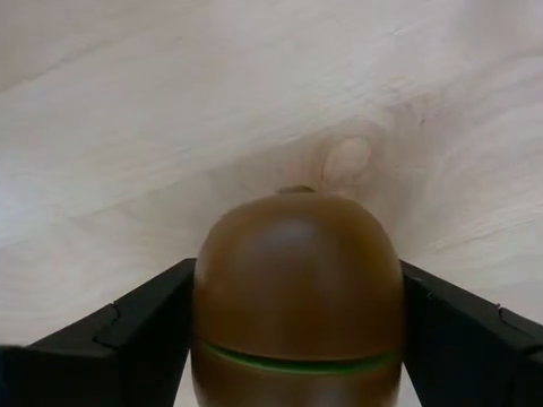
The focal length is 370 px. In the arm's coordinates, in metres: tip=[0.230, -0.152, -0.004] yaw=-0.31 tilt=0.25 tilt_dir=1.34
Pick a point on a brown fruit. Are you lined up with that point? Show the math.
Brown fruit: at (298, 296)
Spot straight below the gripper: (282, 271)
Offset right in the image ≈ 0.001 m
Offset up in the image ≈ 0.003 m
Image right, in the arm's axes = (cos(yaw), sin(yaw)) = (cos(-0.31), sin(-0.31)) = (0.952, -0.305)
Image up, in the arm's axes = (-sin(yaw), cos(yaw)) = (0.305, 0.952)
Move = offset right × image right + offset up × image up = 0.001 × (0.952, -0.305) + 0.003 × (0.305, 0.952) = (0.002, 0.003) m
Goal = tip + move = (0.230, -0.152) + (0.002, 0.003) = (0.232, -0.149) m
Length of the move = √(0.002² + 0.003²) = 0.004 m
Lined up (within 0.02 m)? 0.004 < 0.02, so yes
